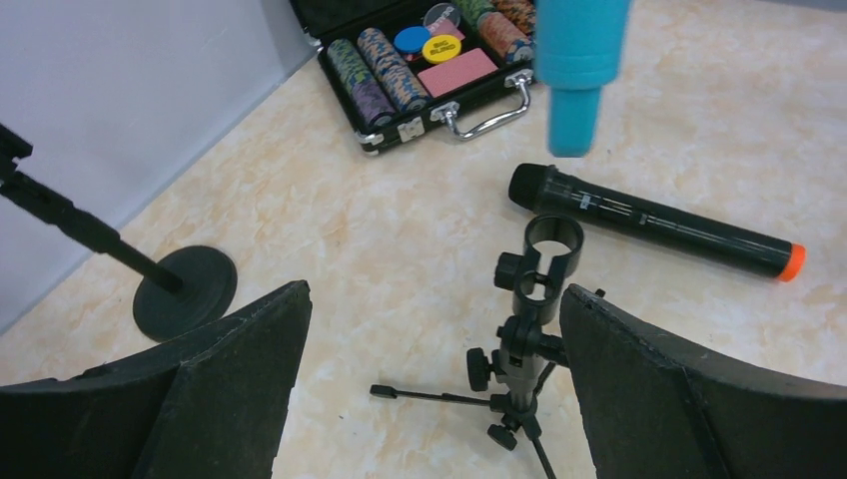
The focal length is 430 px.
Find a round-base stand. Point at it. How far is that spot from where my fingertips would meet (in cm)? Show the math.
Where the fingertips would meet: pixel (430, 295), depth: about 14.9 cm
Round-base stand: pixel (169, 313), depth: about 42.9 cm
Ahead = object depth - fingertip depth = 42.9 - 14.9 = 28.0 cm
Right of the fingertips: about -26.2 cm
Down from the fingertips: about 5.5 cm
Straight-line distance = sqrt(ahead^2 + right^2 + down^2) = sqrt(28.0^2 + (-26.2)^2 + 5.5^2) = 38.7 cm
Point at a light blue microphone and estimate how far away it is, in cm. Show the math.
Location: (580, 25)
Opposite edges: (538, 78), (614, 78)
Size in the image = 614 - 538 = 76 px
True size: about 2.7 cm
Depth = focal length * true size / size in the image = 430 * 2.7 / 76 = 15.3 cm
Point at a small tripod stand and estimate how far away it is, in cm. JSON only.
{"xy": [527, 356], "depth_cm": 17.8}
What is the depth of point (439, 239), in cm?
43.8
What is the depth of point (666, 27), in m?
0.545
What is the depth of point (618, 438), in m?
0.101
